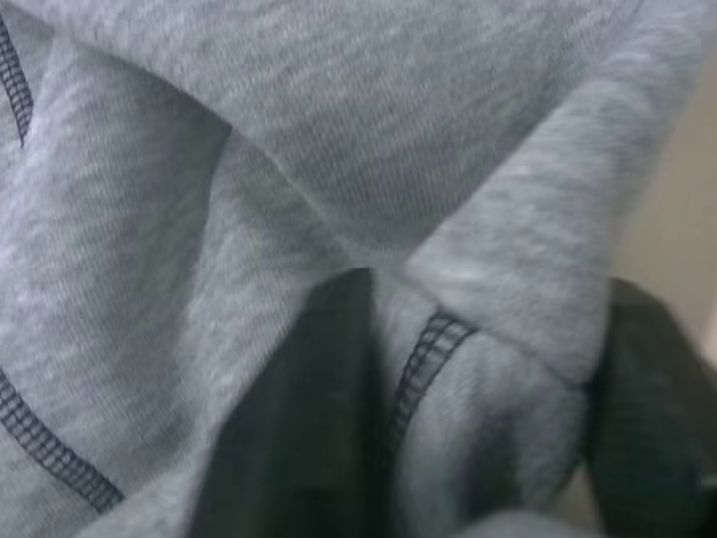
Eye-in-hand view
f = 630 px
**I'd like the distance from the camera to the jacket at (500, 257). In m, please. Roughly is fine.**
Looks like 0.07 m.

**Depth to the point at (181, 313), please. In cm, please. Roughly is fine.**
11 cm from the camera.

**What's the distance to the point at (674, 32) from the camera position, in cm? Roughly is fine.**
Depth: 8 cm.

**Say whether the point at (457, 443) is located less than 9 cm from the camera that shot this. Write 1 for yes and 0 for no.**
1

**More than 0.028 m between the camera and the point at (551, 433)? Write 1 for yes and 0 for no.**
1

